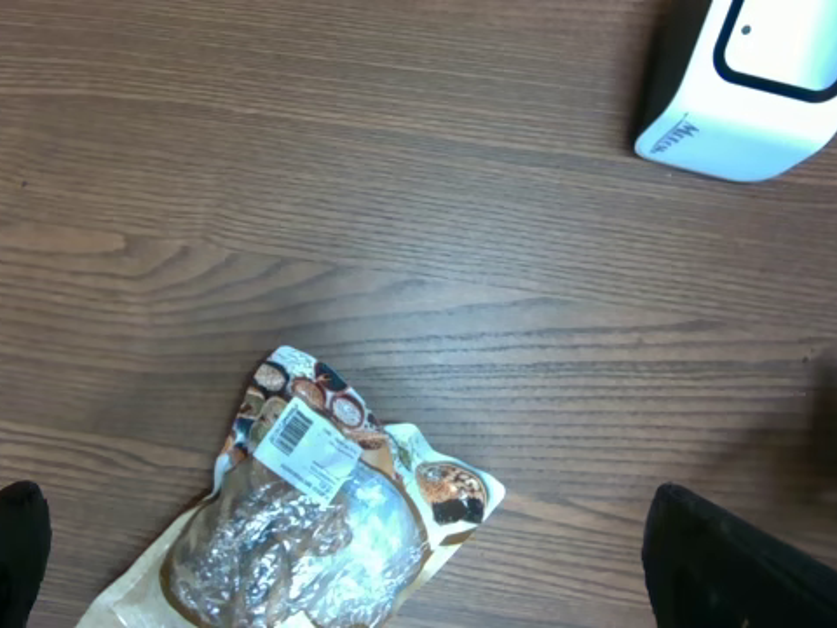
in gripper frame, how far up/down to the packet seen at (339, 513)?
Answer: 15.9cm down
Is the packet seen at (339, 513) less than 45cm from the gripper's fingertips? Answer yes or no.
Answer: yes
